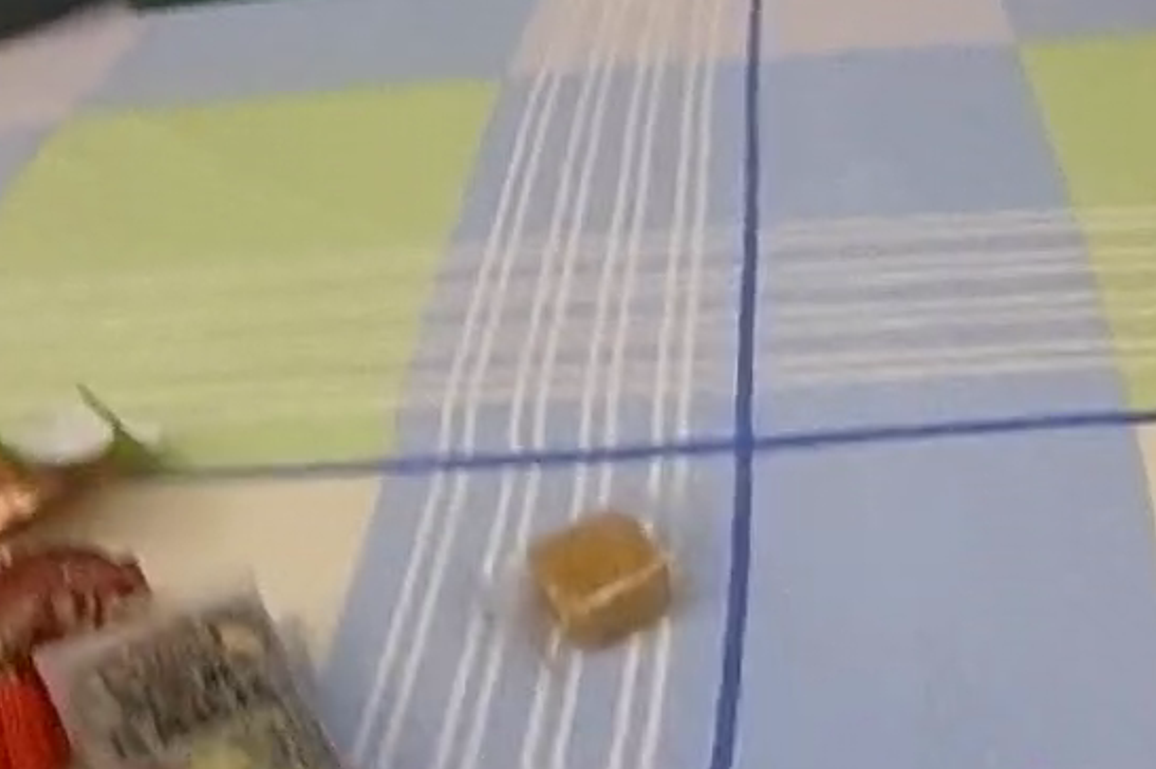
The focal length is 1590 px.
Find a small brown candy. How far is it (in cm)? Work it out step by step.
Location: (601, 573)
Opposite edges: (546, 605), (662, 547)
Apparent size = sqrt((662 - 546)**2 + (605 - 547)**2) = 130 px
Actual size ~ 2.2 cm
Depth = focal length * actual size / apparent size = 1590 * 2.2 / 130 = 26.9 cm
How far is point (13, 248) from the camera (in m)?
0.408
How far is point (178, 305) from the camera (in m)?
0.376
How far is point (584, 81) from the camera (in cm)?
44.7
